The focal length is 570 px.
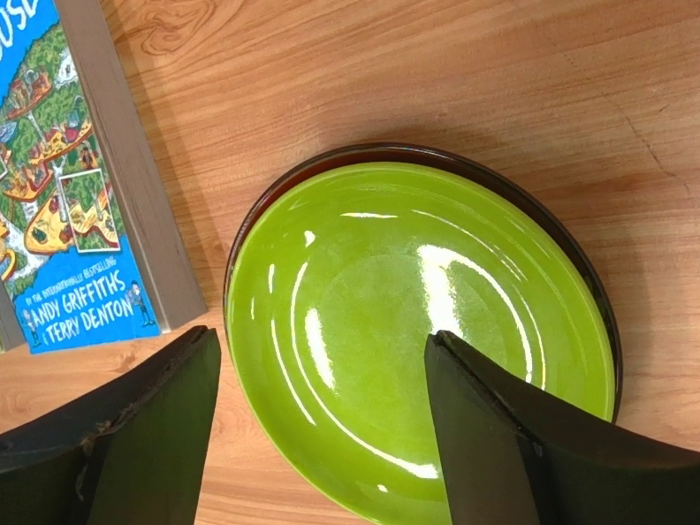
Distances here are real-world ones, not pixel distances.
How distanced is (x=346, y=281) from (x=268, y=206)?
0.138 ft

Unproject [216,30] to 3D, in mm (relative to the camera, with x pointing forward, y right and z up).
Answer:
(236, -56, 97)

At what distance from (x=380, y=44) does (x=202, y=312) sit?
0.151m

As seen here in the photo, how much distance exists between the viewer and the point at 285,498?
11.64 inches

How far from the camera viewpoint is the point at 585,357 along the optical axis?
0.179 metres

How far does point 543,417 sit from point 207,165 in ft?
0.678

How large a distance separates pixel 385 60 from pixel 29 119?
17.8 cm

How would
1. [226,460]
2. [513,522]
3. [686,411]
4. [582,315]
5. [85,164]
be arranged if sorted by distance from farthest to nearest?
1. [226,460]
2. [85,164]
3. [686,411]
4. [582,315]
5. [513,522]

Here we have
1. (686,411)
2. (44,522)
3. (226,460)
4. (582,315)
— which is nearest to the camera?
(44,522)

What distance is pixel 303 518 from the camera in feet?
0.966

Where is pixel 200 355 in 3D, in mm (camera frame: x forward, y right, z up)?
(128, -34, -21)

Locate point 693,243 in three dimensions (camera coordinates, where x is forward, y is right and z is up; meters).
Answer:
(0.182, 0.107, 0.006)

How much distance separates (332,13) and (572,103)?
0.302 feet

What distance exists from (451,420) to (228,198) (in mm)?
171

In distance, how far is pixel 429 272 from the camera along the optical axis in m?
0.208

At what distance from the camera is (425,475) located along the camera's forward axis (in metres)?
0.231

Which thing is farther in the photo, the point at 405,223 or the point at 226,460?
the point at 226,460

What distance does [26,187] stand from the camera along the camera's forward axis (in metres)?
0.284

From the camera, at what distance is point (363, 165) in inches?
7.68

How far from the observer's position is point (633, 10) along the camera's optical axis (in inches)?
6.78

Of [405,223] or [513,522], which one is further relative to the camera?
[405,223]

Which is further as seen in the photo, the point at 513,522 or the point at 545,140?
the point at 545,140

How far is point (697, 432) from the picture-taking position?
19.7 cm
